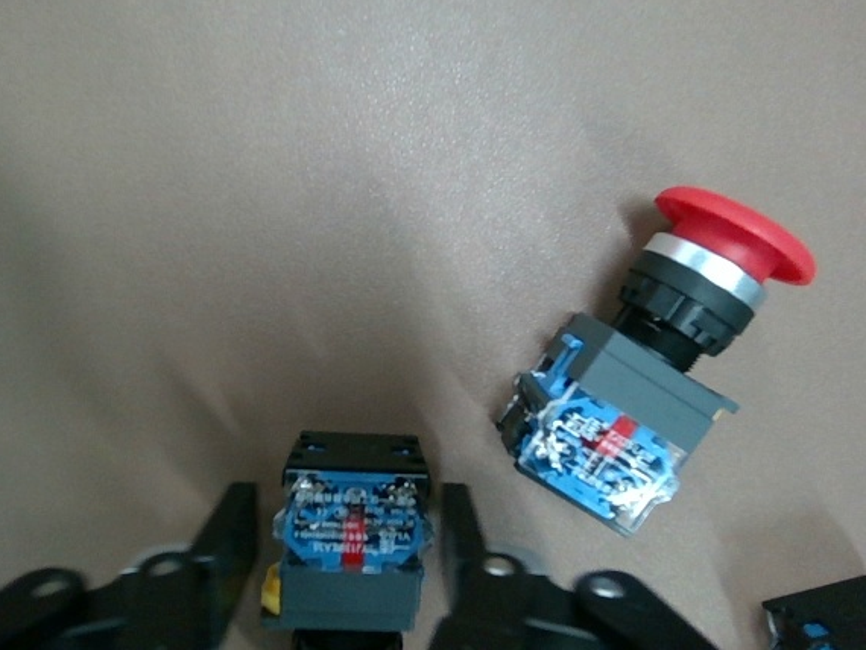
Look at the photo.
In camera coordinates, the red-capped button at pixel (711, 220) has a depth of 13 cm.
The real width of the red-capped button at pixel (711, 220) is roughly 1 cm.
